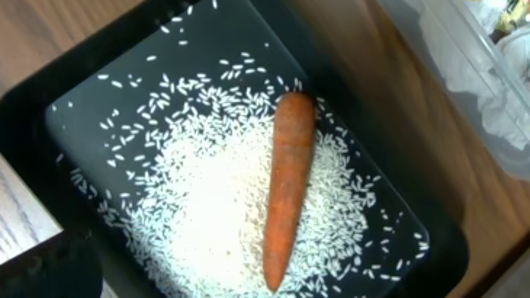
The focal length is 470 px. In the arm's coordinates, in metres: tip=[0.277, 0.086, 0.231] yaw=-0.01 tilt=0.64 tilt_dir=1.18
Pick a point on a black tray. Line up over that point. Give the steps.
Black tray: at (31, 134)
Where the gripper would land: (225, 176)
Gap right in the image ≈ -0.121 m
Gap up in the image ≈ 0.026 m
Image right, in the arm's axes = (cos(yaw), sin(yaw)) = (cos(-0.01), sin(-0.01)) = (1.000, -0.010)
Image up, in the arm's axes = (-sin(yaw), cos(yaw)) = (0.010, 1.000)
Move = gap right × image right + gap up × image up = -0.121 × (1.000, -0.010) + 0.026 × (0.010, 1.000) = (-0.121, 0.027) m
New position = tip + move = (0.277, 0.086) + (-0.121, 0.027) = (0.156, 0.113) m
Length of the move = √((-0.121)² + 0.027²) = 0.124 m
Lined up before moving (within 0.02 m)? 0.124 ≥ 0.02, so no
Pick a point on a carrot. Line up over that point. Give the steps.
Carrot: at (295, 114)
Where the gripper would land: (225, 176)
Gap right in the image ≈ 0.043 m
Gap up in the image ≈ 0.041 m
Image right, in the arm's axes = (cos(yaw), sin(yaw)) = (cos(-0.01), sin(-0.01)) = (1.000, -0.010)
Image up, in the arm's axes = (-sin(yaw), cos(yaw)) = (0.010, 1.000)
Move = gap right × image right + gap up × image up = 0.043 × (1.000, -0.010) + 0.041 × (0.010, 1.000) = (0.043, 0.041) m
New position = tip + move = (0.277, 0.086) + (0.043, 0.041) = (0.320, 0.127) m
Length of the move = √(0.043² + 0.041²) = 0.059 m
Lined up before moving (within 0.02 m)? 0.059 ≥ 0.02, so no
